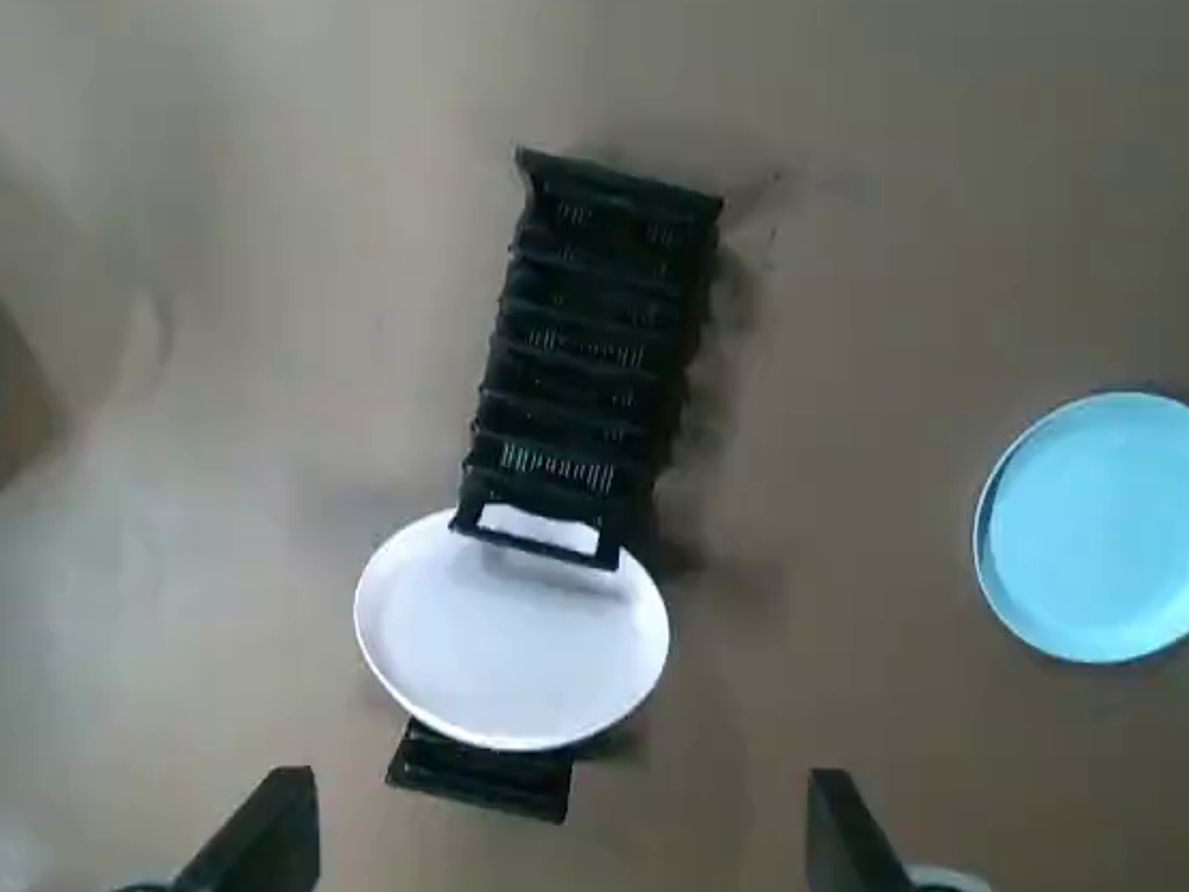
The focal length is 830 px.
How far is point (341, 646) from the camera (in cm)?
59.4
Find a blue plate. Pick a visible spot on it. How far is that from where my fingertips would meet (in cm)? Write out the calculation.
Where the fingertips would meet: at (567, 777), depth ≈ 15.6 cm
Blue plate: at (1112, 526), depth ≈ 56.3 cm
Forward = object depth − fingertip depth = 56.3 − 15.6 = 40.7 cm
Right of the fingertips ≈ 35.0 cm
Down from the fingertips ≈ -2.7 cm
Distance = √(forward² + right² + down²) = √(40.7² + 35.0² + (-2.7)²) = 53.7 cm
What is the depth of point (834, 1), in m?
0.509
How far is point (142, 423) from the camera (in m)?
0.566
